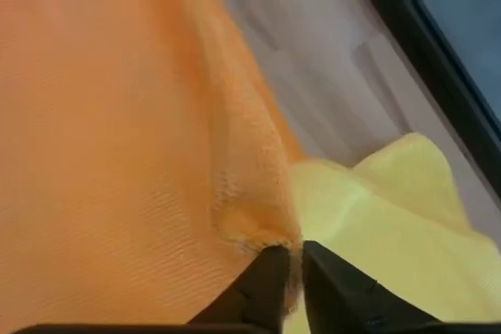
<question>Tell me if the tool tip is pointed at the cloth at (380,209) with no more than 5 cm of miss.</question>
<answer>Nope.</answer>
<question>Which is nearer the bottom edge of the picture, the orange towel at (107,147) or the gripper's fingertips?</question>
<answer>The gripper's fingertips.</answer>
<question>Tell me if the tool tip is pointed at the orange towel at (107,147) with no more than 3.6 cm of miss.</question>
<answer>Nope.</answer>
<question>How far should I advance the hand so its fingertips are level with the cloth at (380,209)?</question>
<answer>9.5 cm.</answer>
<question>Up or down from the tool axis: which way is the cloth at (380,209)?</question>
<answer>Down.</answer>
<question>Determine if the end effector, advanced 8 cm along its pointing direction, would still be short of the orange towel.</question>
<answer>Nope.</answer>
